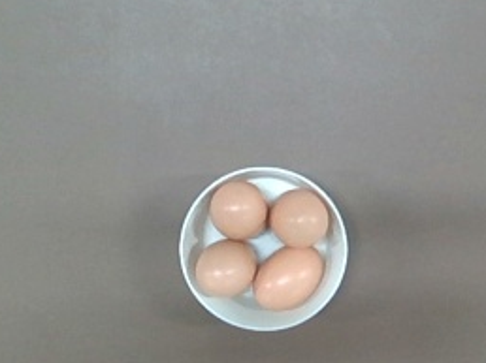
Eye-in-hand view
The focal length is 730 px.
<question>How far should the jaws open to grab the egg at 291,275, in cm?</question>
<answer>4.8 cm</answer>
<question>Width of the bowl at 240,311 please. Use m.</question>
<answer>0.121 m</answer>
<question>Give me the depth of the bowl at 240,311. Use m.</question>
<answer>0.529 m</answer>
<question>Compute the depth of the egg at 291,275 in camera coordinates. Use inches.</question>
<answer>20.3 in</answer>
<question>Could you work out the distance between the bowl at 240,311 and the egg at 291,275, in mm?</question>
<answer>48 mm</answer>
